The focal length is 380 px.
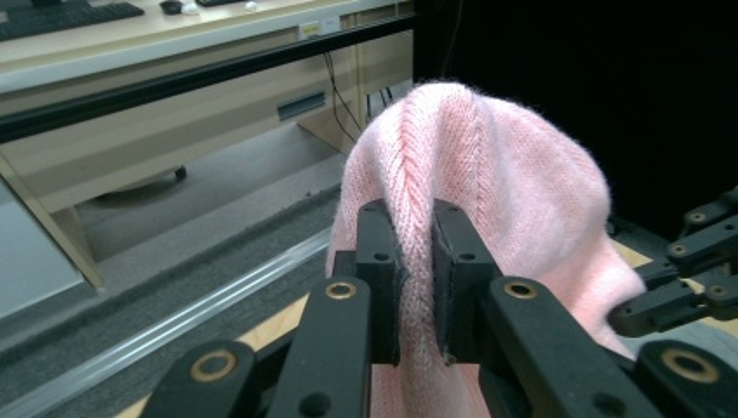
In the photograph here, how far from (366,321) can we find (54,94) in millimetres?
1224

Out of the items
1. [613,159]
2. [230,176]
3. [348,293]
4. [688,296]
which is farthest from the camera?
[230,176]

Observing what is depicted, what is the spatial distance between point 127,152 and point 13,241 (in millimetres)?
376

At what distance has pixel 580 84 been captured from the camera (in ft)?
3.731

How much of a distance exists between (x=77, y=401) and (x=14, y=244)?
464 mm

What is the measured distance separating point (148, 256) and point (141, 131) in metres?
0.486

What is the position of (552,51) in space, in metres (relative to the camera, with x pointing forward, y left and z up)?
(1.149, -0.560, 0.483)

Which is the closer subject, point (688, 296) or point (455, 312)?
point (455, 312)

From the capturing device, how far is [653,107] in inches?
40.23

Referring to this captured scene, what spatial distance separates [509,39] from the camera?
1234 mm

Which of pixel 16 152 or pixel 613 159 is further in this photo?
pixel 613 159

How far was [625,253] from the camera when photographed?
55.2cm

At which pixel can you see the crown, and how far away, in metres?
(418,262), 0.093 metres

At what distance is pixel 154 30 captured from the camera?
1058mm

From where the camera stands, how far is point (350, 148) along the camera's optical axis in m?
1.819

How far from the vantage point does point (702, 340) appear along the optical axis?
0.438 meters

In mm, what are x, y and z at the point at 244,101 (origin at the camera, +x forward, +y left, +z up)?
(1315, 437, 374)

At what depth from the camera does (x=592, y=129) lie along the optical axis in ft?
3.858
